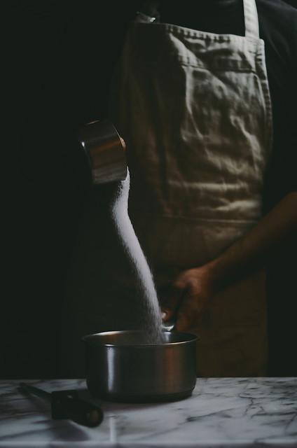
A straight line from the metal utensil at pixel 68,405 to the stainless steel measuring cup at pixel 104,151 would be 39 centimeters long.
